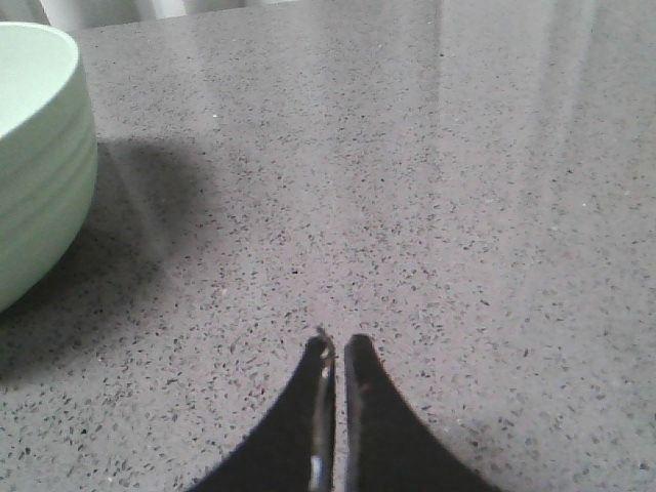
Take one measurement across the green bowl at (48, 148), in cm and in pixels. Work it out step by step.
True size ≈ 12.3 cm
Edges: (48, 27), (48, 270)
Apparent size = 270 − 27 = 243 px
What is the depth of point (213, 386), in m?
0.205
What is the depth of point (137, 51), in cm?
50.3
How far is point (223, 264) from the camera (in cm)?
25.8
